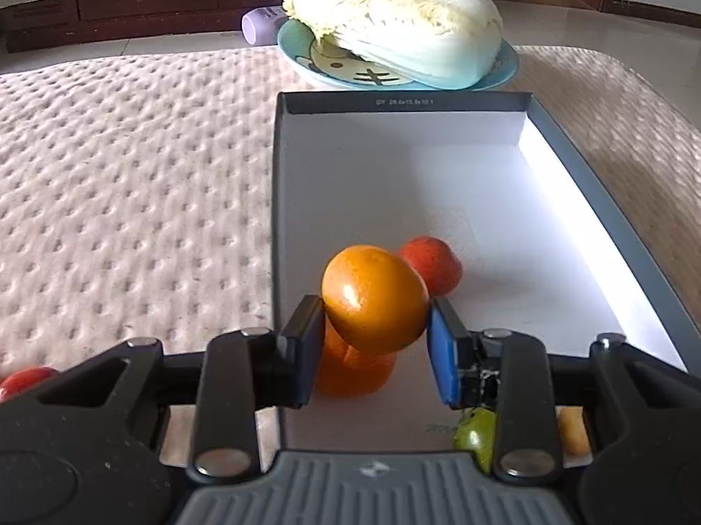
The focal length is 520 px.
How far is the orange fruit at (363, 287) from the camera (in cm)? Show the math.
Physical span ≈ 3.3 cm
Opposite edges: (335, 257), (412, 341)
Span in the image = √((412 - 335)² + (341 - 257)²) = 114 px
Distance from the camera = focal length × physical span / span in the image = 520 × 3.3 / 114 = 15.1 cm
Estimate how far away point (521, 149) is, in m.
0.357
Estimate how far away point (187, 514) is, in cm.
4.9
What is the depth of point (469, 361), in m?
0.106
